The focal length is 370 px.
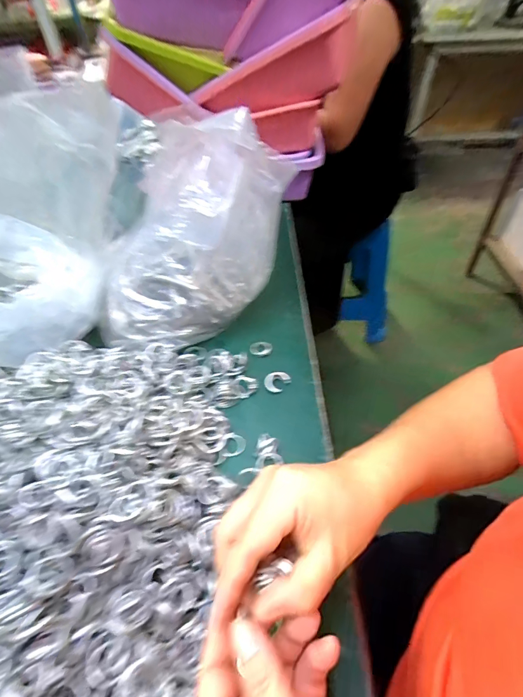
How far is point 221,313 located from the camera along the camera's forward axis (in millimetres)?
448

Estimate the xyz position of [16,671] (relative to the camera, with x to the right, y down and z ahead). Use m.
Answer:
(-0.140, 0.184, 0.209)

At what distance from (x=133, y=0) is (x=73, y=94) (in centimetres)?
76.4

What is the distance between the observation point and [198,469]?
33.2cm

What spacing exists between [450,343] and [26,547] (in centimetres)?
137.8

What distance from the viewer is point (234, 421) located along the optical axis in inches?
15.51

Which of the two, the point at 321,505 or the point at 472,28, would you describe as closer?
the point at 321,505

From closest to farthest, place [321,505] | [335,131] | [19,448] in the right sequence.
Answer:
1. [321,505]
2. [19,448]
3. [335,131]

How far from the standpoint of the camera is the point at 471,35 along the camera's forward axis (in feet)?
3.577

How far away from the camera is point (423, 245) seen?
161.4cm

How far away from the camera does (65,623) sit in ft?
0.761

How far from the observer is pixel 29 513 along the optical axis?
0.873 ft

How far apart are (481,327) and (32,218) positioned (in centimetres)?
143.4

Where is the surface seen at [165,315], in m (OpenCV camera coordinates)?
(-0.111, -0.039, 0.424)

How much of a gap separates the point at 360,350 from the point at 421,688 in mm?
1124

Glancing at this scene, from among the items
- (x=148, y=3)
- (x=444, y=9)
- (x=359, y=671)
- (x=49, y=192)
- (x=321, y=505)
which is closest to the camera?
(x=321, y=505)

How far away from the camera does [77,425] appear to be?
309mm

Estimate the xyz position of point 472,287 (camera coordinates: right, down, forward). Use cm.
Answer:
(83.2, -24.1, 144.4)

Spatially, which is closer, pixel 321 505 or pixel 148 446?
pixel 321 505

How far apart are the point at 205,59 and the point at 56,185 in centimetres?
31.5

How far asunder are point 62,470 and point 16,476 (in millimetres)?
35

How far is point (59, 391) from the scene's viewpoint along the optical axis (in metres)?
0.341

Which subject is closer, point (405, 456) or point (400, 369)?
point (405, 456)
